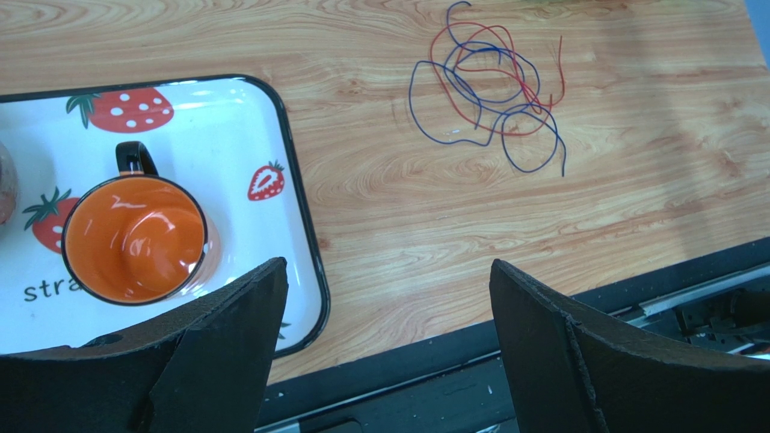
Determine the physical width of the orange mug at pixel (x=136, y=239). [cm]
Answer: About 10.7 centimetres
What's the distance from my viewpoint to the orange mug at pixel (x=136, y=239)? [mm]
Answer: About 327 millimetres
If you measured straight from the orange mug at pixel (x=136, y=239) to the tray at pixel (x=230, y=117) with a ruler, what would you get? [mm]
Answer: About 139 millimetres
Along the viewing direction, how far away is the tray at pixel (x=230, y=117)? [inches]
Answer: About 14.7 inches
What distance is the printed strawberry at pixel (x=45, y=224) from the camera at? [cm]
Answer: About 32.0 centimetres
